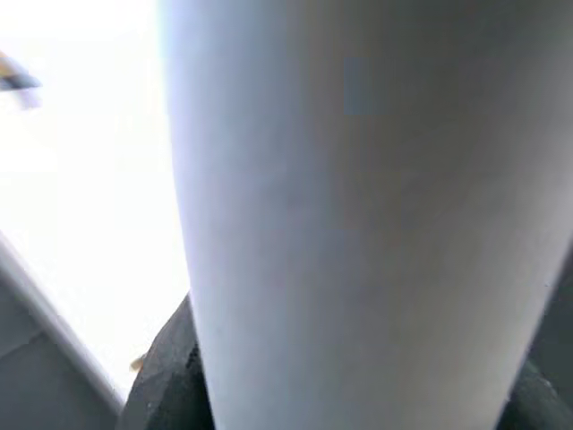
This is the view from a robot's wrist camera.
Can you estimate how far the point at (470, 16) is from the leg at (358, 215)? Answer in cm. 2.5cm
Can you estimate how far the point at (206, 177) is from the point at (484, 22)? Answer in cm. 3.8cm
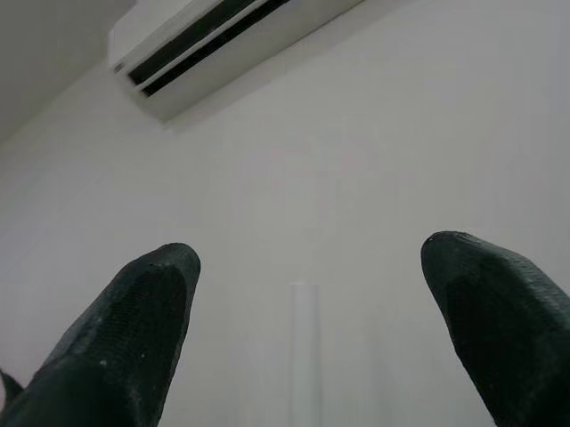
Can you estimate how far the point at (27, 189) is from the air conditioner at (204, 44)? Answer in cm. 61.0cm
Can you estimate how far the point at (62, 137) is from the point at (161, 301)? Answer in cm. 92.5cm
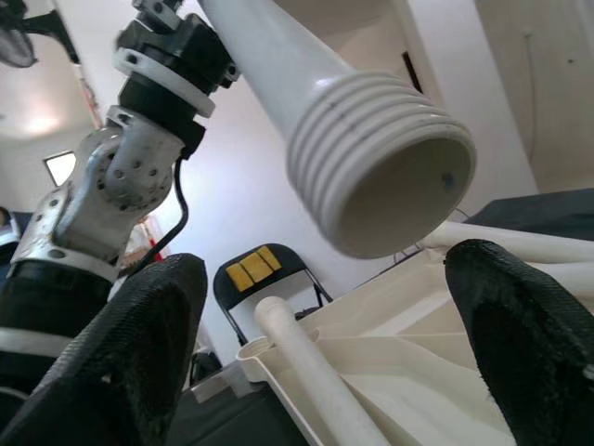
Can you estimate how far the point at (188, 139) is from the point at (148, 106)? Answer in cm. 3.3cm
Can you estimate how far the point at (127, 217) is from the point at (495, 319)? Answer in cm. 22.3cm
